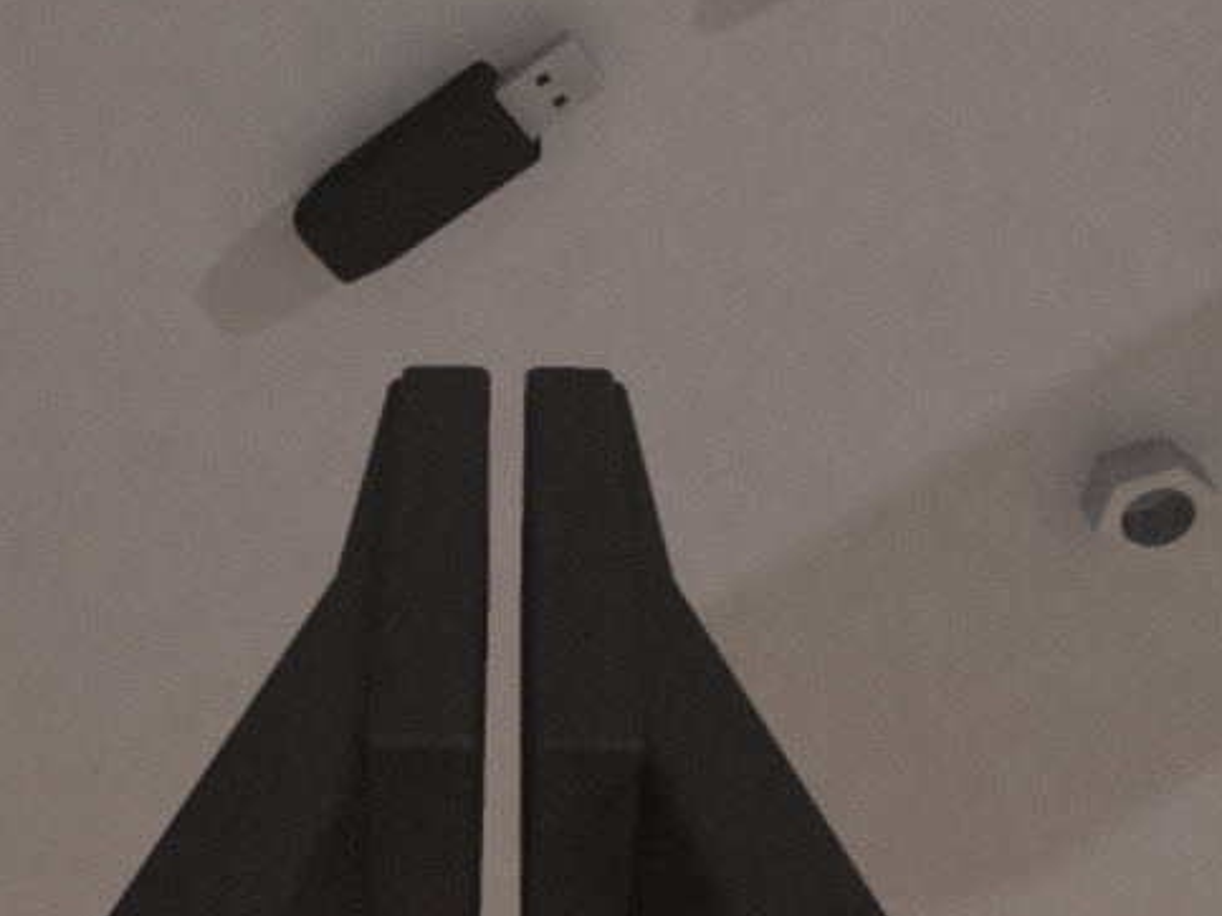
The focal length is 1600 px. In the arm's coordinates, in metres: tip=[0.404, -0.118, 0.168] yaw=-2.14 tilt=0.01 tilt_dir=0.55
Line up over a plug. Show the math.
Plug: at (444, 158)
Going straight down, the gripper lands at: (516, 111)
Error right in the image: about -0.009 m
Error up in the image: about -0.005 m
Image right, in the arm's axes = (cos(yaw), sin(yaw)) = (cos(-2.14), sin(-2.14)) = (-0.539, -0.842)
Image up, in the arm's axes = (-sin(yaw), cos(yaw)) = (0.842, -0.539)
Move = error right * image right + error up * image up = -0.009 * (-0.539, -0.842) + (-0.005) * (0.842, -0.539) = (0.001, 0.010) m
Goal = tip + move = (0.404, -0.118) + (0.001, 0.010) = (0.405, -0.108) m
Length of the move = sqrt(0.001^2 + 0.010^2) = 0.010 m
Lined up before moving (within 0.02 m)? 0.010 < 0.02, so yes
